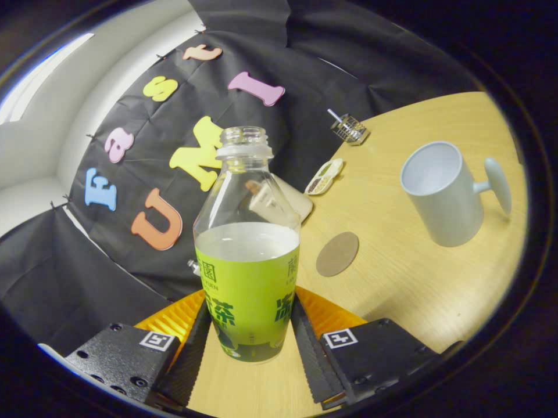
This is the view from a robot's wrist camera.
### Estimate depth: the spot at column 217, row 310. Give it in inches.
3.7 in.

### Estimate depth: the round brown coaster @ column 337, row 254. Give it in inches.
12.5 in.

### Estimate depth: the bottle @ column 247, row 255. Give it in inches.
3.4 in.

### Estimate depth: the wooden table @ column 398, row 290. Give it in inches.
6.3 in.

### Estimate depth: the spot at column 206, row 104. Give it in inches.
30.1 in.

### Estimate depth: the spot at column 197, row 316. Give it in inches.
3.4 in.

